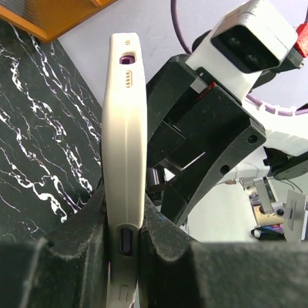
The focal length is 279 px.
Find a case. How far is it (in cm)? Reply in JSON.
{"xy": [124, 122], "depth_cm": 7.7}
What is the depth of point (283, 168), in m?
0.490
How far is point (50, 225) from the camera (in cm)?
43.9
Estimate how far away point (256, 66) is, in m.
0.195
